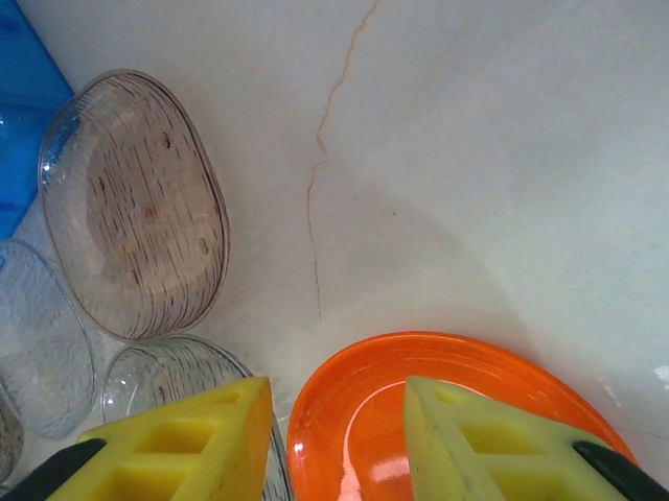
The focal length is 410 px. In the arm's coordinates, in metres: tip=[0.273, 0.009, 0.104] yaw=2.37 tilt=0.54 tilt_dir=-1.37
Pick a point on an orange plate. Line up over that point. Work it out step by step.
Orange plate: pixel (347, 451)
Where the gripper would land: (433, 295)
Gap right in the picture ~ -0.037 m
Gap up in the picture ~ -0.085 m
Picture right, in the arm's axes = (cos(yaw), sin(yaw)) = (cos(2.37), sin(2.37)) = (-0.717, 0.697)
Picture up, in the arm's axes = (-sin(yaw), cos(yaw)) = (-0.697, -0.717)
Move = gap right * picture right + gap up * picture up = -0.037 * (-0.717, 0.697) + (-0.085) * (-0.697, -0.717) = (0.086, 0.035) m
New position = tip + move = (0.273, 0.009) + (0.086, 0.035) = (0.359, 0.044) m
Distance to move = sqrt(0.086**2 + 0.035**2) = 0.093 m
Lined up before moving (within 0.02 m)? 0.093 >= 0.02, so no
